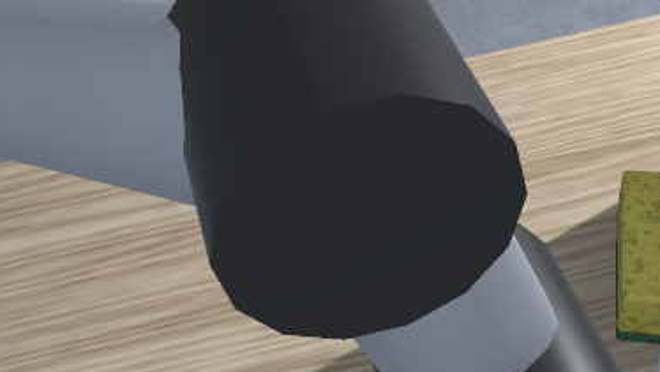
Along the optical axis, what's the offset from pixel (307, 251) to pixel (484, 323)?
=> about 5.0 cm
Give me the direct distance from pixel (307, 251) to pixel (242, 351).
=> about 33.2 cm
Which has more distance from the camera: pixel (290, 281) or pixel (219, 300)?
=> pixel (219, 300)
Give me the depth of pixel (498, 231).
=> about 23.2 cm
